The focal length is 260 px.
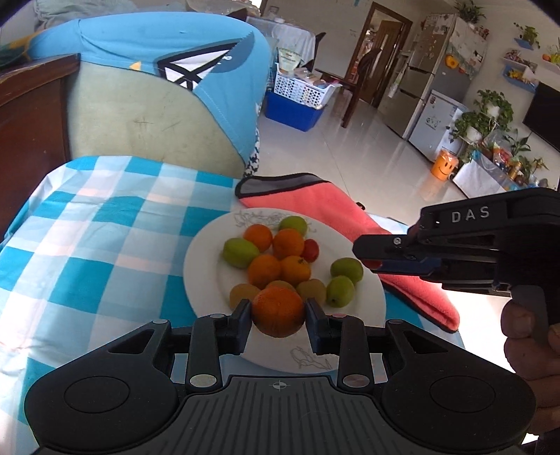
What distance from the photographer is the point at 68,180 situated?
0.285 m

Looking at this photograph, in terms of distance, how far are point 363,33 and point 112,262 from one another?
16.725ft

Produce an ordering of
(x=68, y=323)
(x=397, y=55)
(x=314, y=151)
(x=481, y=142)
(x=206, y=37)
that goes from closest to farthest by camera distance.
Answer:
1. (x=68, y=323)
2. (x=206, y=37)
3. (x=314, y=151)
4. (x=481, y=142)
5. (x=397, y=55)

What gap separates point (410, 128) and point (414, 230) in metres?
3.122

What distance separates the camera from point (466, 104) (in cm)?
207.2

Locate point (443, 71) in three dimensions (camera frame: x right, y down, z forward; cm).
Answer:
(180.4, -189.5, 202.5)

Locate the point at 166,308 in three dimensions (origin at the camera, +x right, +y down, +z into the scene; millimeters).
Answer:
(-98, 57, 204)

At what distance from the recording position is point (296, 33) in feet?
5.798

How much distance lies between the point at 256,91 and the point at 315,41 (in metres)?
2.409

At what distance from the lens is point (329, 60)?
11.919 ft

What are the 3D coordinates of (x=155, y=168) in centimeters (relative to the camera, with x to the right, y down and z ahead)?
(-18.5, -10.9, 34.6)

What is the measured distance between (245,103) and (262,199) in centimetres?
13.8

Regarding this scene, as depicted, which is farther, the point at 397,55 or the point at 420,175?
the point at 397,55

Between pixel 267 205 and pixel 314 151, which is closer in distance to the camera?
pixel 267 205

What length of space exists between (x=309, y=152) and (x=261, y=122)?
435 millimetres

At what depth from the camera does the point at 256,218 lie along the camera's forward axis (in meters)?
0.308

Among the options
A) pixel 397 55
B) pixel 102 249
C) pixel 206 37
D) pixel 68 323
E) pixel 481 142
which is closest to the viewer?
pixel 68 323

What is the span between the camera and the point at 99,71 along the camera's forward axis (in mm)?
248

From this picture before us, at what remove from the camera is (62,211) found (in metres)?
0.243

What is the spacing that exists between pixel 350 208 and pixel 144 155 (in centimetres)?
32.1

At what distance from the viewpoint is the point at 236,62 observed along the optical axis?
0.916ft

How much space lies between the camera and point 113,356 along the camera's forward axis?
62mm

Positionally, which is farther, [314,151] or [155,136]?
[314,151]
